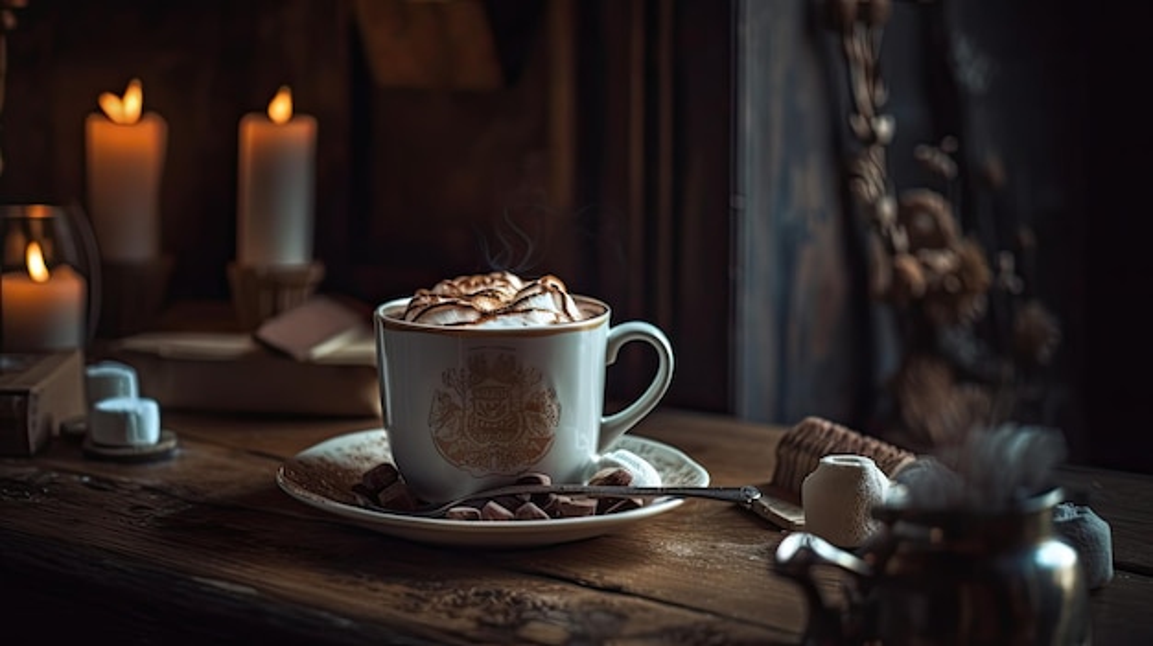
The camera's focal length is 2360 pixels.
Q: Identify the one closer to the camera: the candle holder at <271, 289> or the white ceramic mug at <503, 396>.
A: white ceramic mug
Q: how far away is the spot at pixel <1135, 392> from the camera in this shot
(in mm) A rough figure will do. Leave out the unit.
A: 1456
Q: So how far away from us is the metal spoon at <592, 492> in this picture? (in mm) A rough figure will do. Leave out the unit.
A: 882
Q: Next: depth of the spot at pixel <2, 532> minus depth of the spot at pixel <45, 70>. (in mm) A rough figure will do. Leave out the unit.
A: -350
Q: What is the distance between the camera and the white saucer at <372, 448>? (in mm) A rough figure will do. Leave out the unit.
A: 982
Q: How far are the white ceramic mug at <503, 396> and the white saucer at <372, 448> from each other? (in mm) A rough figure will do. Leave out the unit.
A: 117
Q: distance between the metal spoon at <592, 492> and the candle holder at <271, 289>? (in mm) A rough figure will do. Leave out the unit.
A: 349
